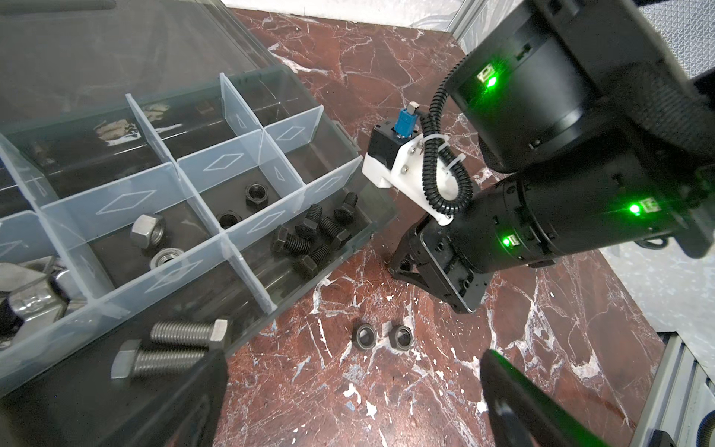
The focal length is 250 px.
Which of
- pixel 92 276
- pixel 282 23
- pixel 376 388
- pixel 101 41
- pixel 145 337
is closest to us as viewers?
pixel 92 276

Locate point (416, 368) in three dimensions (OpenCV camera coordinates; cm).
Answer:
(6.0, 13.7, 25.0)

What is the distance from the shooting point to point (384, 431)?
218 millimetres

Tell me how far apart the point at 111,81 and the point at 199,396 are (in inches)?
12.09

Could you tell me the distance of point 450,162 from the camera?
0.177 meters

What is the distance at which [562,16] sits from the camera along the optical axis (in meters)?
0.098

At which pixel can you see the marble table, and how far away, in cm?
(425, 386), 24.7 cm

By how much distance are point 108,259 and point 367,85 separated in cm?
36.8

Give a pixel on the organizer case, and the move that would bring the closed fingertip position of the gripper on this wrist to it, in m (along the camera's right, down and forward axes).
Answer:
[368,228], offset (0.012, -0.046, 0.139)

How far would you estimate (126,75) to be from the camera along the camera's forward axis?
0.822 feet

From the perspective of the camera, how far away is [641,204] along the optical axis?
111 millimetres

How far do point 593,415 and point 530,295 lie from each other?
145mm

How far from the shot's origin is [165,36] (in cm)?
28.4

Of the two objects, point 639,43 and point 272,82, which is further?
point 272,82

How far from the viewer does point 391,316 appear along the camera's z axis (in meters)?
0.261

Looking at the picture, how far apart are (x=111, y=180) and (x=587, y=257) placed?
0.663 m

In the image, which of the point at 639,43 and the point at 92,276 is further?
the point at 92,276

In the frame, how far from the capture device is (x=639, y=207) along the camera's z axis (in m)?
0.112

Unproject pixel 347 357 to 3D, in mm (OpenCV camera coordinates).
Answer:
(-8, 116, 230)
